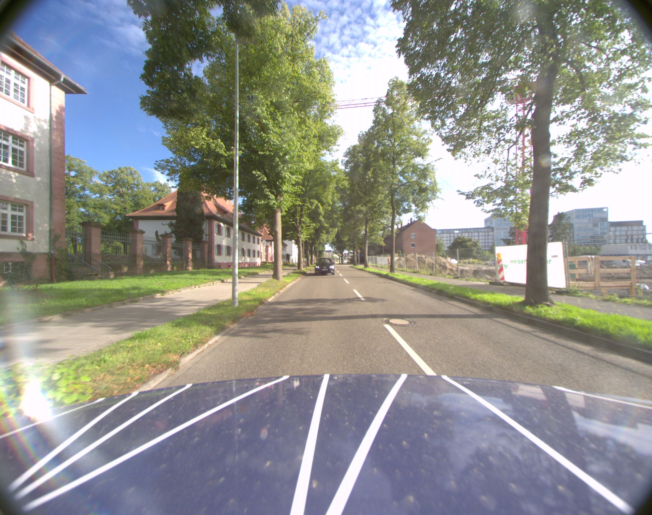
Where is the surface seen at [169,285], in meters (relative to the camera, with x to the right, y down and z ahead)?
(-7.84, 1.25, 11.40)

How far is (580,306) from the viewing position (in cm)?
694

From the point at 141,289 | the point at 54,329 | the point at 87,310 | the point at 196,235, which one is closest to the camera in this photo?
the point at 54,329

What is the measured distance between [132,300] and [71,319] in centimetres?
205

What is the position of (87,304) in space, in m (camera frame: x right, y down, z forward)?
(-7.12, 1.31, 6.80)

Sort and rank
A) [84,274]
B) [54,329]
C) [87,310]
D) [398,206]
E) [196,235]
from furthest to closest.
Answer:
[196,235]
[398,206]
[84,274]
[87,310]
[54,329]

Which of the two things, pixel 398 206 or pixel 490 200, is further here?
pixel 398 206

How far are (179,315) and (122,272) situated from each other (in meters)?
15.2

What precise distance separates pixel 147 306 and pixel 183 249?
2175 centimetres

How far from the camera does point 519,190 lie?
8.34 meters

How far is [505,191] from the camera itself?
8.18 metres

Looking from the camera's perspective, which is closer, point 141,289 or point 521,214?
point 521,214

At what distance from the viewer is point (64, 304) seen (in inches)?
267

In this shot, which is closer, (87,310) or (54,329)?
(54,329)

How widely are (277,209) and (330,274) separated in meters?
11.0

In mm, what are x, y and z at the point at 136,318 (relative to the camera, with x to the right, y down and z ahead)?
(-5063, 1556, 6069)

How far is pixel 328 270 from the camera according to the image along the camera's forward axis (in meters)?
21.3

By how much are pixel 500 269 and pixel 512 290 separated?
1347mm

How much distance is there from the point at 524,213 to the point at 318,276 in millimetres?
15515

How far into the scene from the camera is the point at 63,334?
15.7ft

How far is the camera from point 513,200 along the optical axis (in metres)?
8.60

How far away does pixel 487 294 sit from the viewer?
8.83 metres

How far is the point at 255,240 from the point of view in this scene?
49225 millimetres
